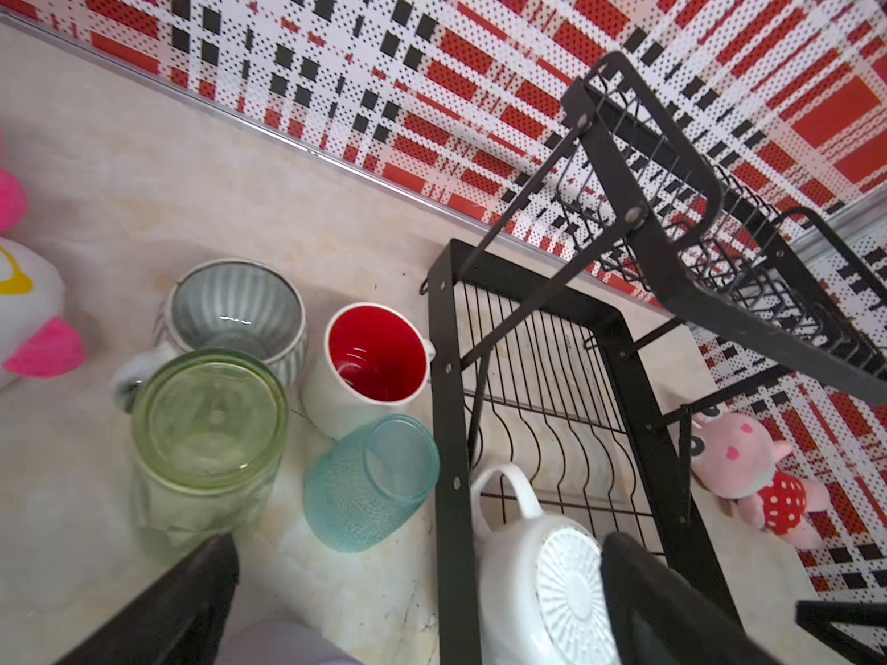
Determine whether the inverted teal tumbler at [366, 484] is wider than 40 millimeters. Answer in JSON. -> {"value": true}
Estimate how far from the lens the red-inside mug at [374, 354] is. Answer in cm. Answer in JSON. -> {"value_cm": 34}
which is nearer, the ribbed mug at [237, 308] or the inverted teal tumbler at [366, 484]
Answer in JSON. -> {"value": "inverted teal tumbler"}
